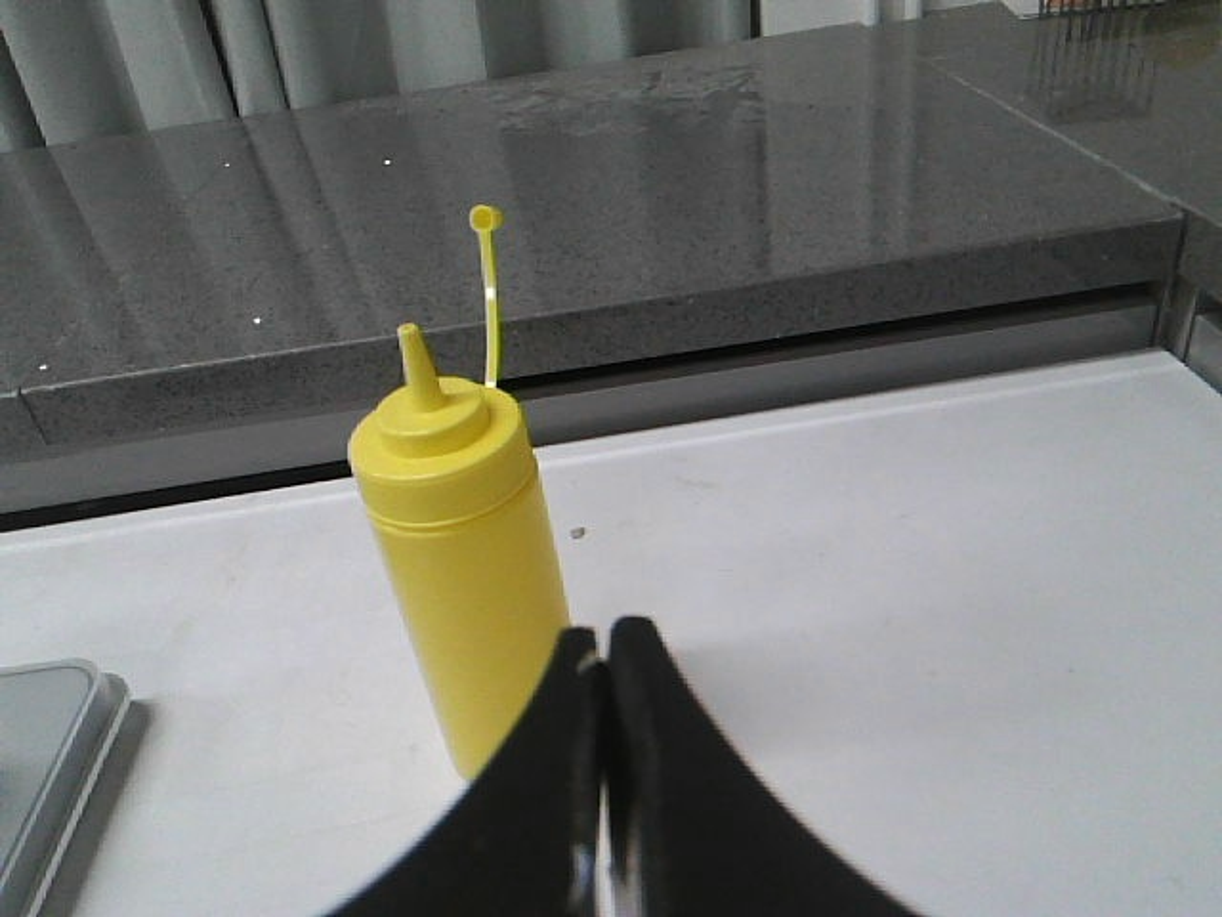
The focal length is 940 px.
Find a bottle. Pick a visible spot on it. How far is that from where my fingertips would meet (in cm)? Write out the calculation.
Where the fingertips would meet: at (628, 694), depth ≈ 11.7 cm
Bottle: at (443, 463), depth ≈ 30.5 cm
Ahead = object depth − fingertip depth = 30.5 − 11.7 = 18.8 cm
Right of the fingertips ≈ -5.5 cm
Down from the fingertips ≈ -2.3 cm
Distance = √(ahead² + right² + down²) = √(18.8² + (-5.5)² + (-2.3)²) = 19.7 cm
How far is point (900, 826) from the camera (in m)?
0.355
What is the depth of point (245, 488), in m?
0.616
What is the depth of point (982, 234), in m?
0.557
